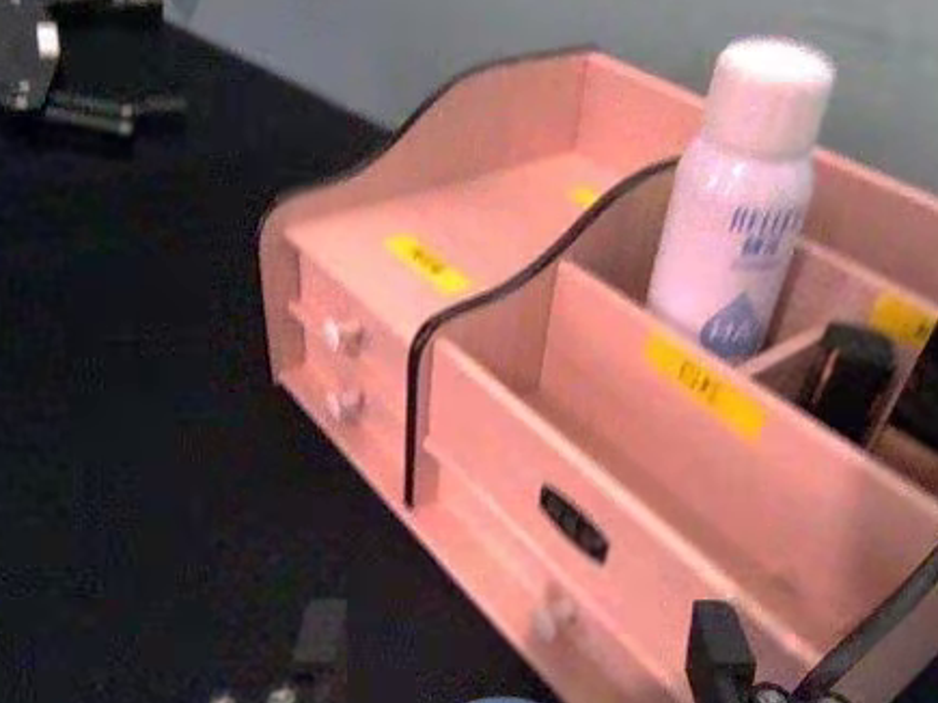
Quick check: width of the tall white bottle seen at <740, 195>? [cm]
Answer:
About 4.1 cm.
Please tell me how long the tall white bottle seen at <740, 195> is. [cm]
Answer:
9.8 cm end to end.
